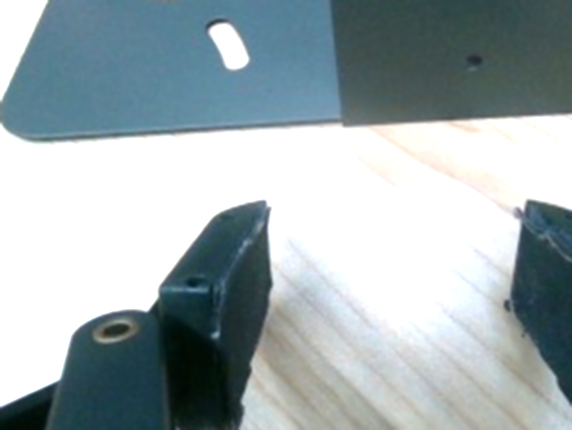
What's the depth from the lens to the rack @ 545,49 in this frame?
About 4.3in

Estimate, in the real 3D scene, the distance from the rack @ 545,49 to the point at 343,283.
About 2.8in

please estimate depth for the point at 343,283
About 4.4in

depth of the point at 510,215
About 4.5in

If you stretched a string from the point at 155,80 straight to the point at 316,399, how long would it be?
About 4.2in

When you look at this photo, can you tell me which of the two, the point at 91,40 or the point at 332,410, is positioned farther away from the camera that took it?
The point at 91,40

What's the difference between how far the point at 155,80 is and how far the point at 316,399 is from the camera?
About 2.2in

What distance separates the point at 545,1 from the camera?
About 3.9in

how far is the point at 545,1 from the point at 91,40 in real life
About 5.5in

